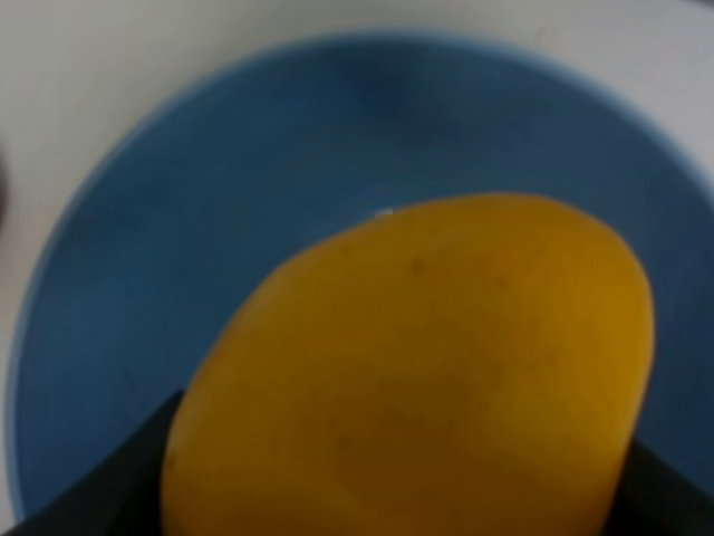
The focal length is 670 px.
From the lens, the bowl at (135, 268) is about 234 mm away.
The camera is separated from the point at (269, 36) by 294 mm.
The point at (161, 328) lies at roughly 245 mm from the camera.
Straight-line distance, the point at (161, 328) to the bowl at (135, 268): 25 mm.
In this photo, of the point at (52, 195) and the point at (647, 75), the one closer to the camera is the point at (647, 75).
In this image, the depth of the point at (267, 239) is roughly 259 mm.
